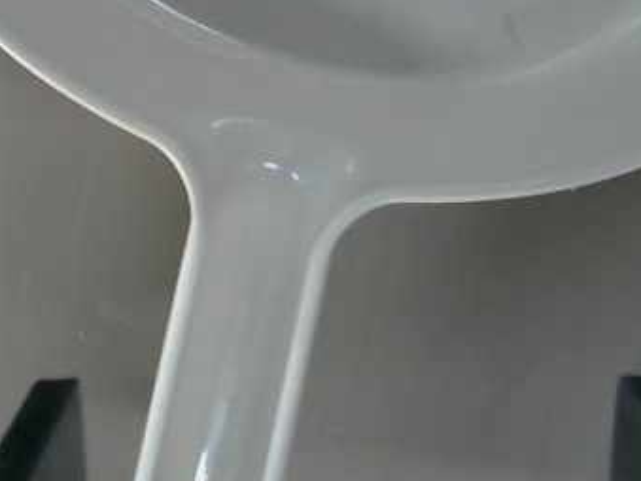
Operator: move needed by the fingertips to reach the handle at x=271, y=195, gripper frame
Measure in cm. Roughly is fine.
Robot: Left 2 cm, up 3 cm and forward 6 cm
